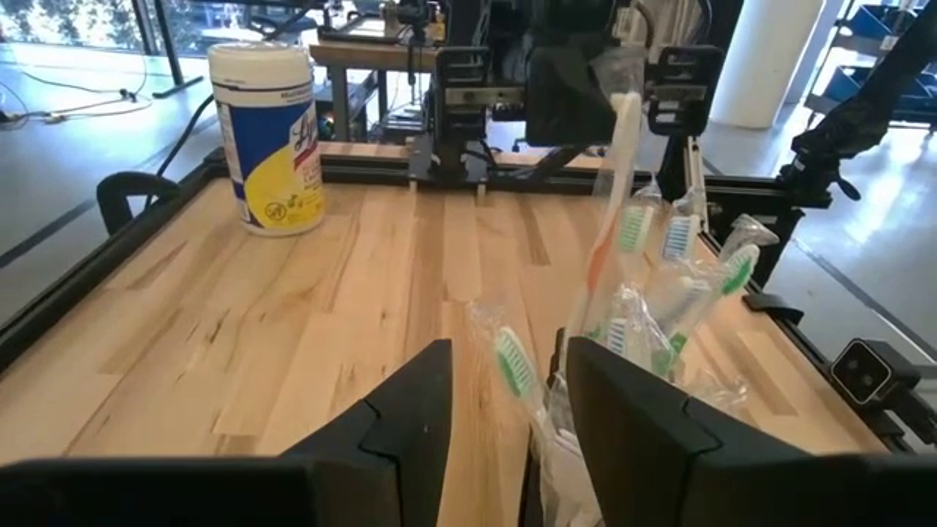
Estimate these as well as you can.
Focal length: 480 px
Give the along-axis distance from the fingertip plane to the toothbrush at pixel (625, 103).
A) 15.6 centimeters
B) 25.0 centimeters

A

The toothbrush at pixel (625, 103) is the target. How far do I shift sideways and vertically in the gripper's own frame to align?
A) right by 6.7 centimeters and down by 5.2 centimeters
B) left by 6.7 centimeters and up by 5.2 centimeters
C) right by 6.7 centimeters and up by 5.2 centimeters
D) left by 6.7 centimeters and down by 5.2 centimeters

C

